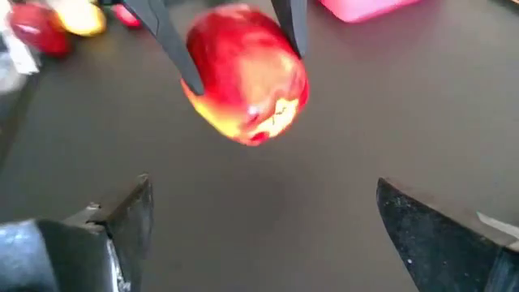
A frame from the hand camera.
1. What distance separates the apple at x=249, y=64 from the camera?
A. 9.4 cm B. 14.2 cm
B. 14.2 cm
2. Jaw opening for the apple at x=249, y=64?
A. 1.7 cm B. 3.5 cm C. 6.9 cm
C. 6.9 cm
